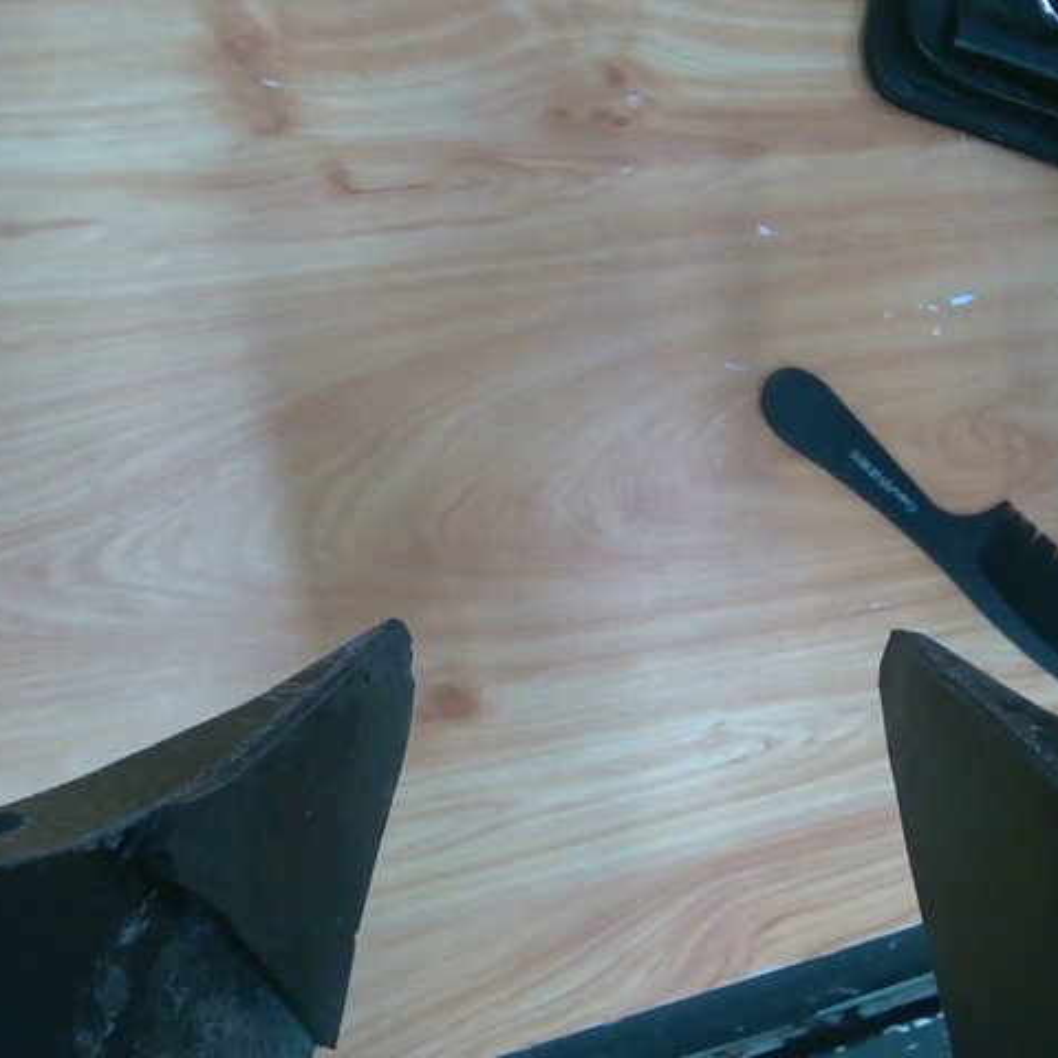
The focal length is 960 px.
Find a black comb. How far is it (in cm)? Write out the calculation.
Location: (1017, 574)
Endpoints: (948, 574), (1008, 506)
Size in pixels = √((1008 - 948)² + (574 - 506)²) = 91 px
Physical size ≈ 3.1 cm
Distance = focal length × physical size / size in pixels = 960 × 3.1 / 91 = 32.7 cm
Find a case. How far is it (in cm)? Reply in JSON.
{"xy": [977, 65], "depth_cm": 27.4}
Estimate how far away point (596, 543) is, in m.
0.275
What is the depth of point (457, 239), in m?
0.250
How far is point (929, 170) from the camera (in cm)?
28.8
